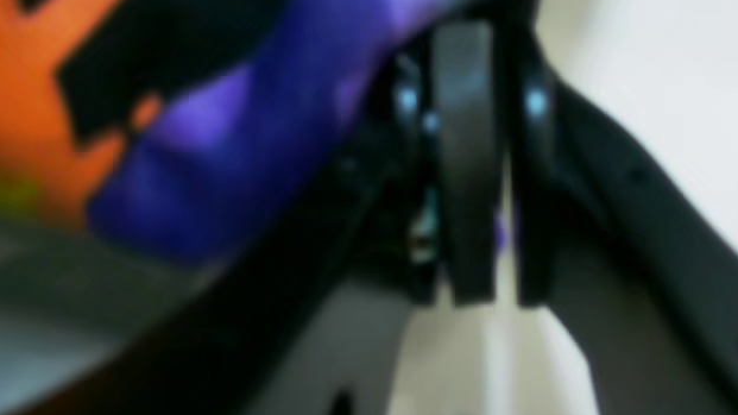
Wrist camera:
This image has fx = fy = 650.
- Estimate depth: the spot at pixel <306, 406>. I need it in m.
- 0.067 m
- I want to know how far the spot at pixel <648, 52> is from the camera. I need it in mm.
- 138 mm
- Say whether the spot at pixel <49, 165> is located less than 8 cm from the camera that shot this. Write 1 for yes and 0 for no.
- 0
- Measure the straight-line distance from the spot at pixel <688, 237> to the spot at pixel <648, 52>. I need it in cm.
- 8.5 cm
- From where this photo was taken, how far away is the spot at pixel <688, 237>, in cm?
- 6.7 cm
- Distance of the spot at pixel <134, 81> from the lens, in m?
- 0.136 m
